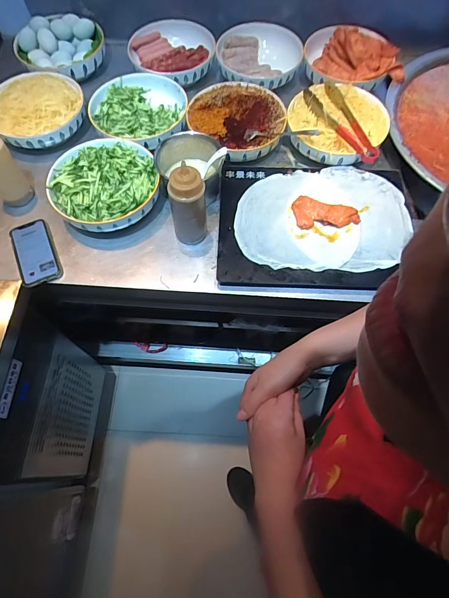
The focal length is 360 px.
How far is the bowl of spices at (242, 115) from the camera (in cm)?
86.6
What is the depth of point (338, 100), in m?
0.80
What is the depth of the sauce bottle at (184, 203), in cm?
69.2
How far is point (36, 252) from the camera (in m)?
0.73
